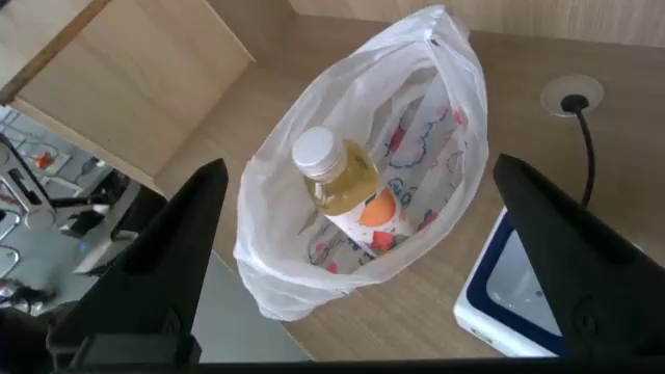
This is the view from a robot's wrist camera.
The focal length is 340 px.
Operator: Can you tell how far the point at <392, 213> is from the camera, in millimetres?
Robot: about 311 millimetres
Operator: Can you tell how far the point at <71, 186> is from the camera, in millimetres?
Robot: about 2184 millimetres
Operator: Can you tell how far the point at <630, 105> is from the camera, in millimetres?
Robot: about 341 millimetres
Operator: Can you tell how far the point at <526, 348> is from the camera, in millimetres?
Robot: about 237 millimetres
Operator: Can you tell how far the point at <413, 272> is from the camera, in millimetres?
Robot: about 353 millimetres
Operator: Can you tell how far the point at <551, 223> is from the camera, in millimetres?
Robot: about 87 millimetres
